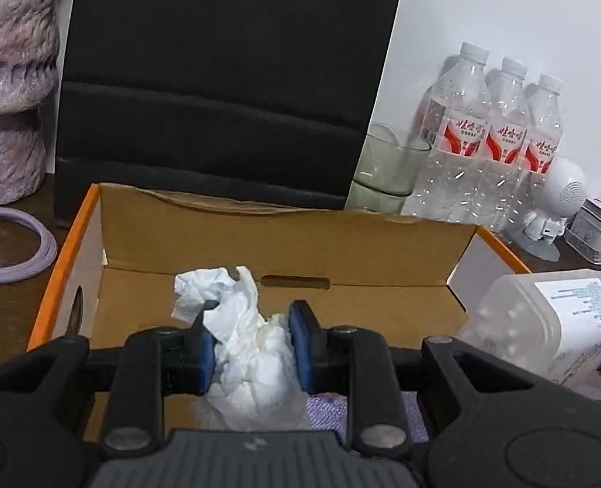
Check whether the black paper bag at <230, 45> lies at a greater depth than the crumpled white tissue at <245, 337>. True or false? True
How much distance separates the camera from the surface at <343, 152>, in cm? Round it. 36 centimeters
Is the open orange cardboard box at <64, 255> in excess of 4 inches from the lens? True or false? True
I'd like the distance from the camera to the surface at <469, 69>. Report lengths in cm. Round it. 43 centimeters
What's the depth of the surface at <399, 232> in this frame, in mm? 360 millimeters
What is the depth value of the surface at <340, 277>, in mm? 373 millimeters
